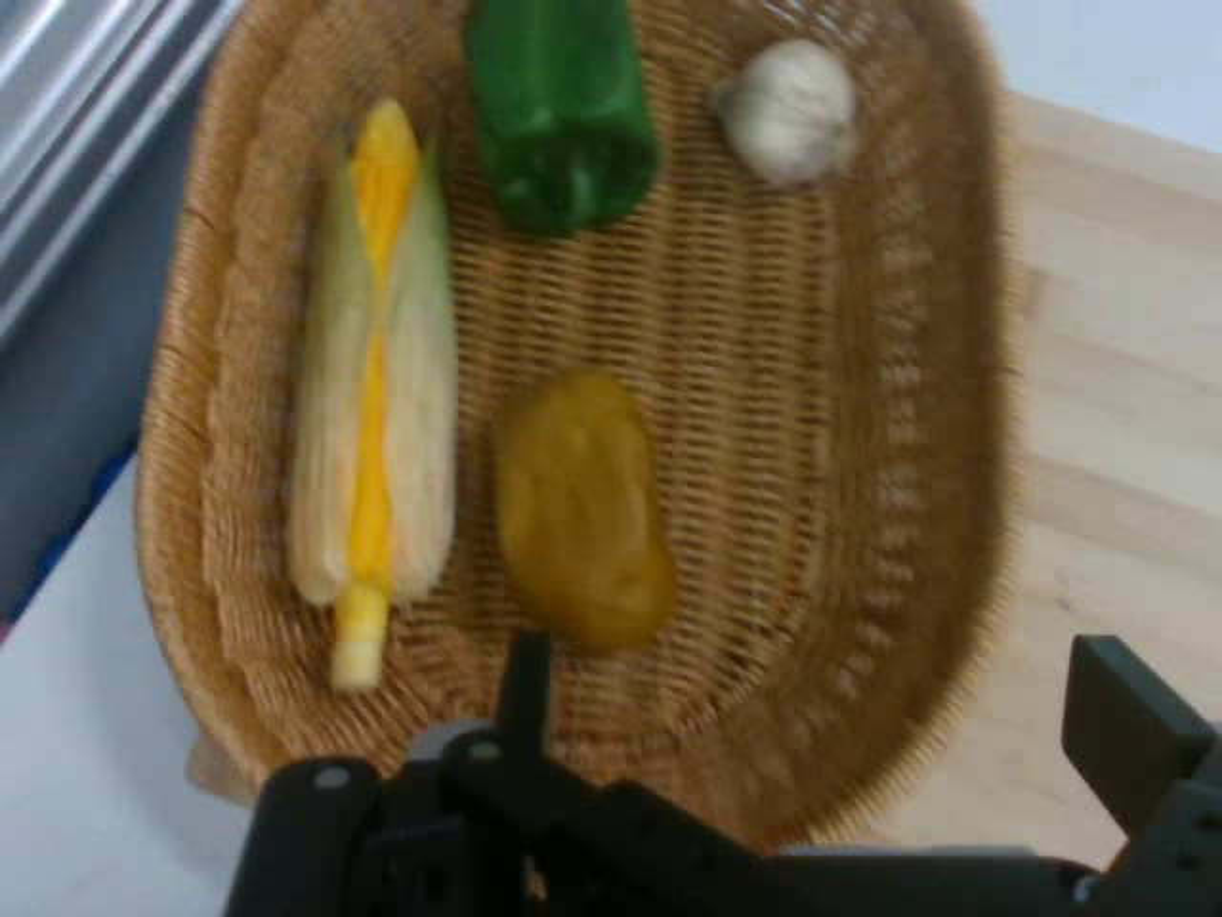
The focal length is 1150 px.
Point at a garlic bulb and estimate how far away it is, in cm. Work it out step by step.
Position in the image: (787, 107)
Endpoints: (727, 139), (855, 87)
Size in the image = √((855 - 727)² + (139 - 87)²) = 138 px
True size ≈ 4.8 cm
Depth = focal length · true size / size in the image = 1150 · 4.8 / 138 = 40.0 cm
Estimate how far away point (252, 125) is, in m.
0.403
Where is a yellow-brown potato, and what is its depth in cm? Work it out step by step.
Position in the image: (583, 505)
Endpoints: (551, 378), (608, 653)
Size in the image = √((608 - 551)² + (653 - 378)²) = 281 px
True size ≈ 9.0 cm
Depth = focal length · true size / size in the image = 1150 · 9.0 / 281 = 36.8 cm
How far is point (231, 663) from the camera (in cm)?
35.1
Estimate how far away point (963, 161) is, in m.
0.379
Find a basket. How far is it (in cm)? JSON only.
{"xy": [936, 344], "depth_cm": 38.1}
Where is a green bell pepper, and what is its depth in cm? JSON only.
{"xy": [558, 106], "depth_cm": 38.4}
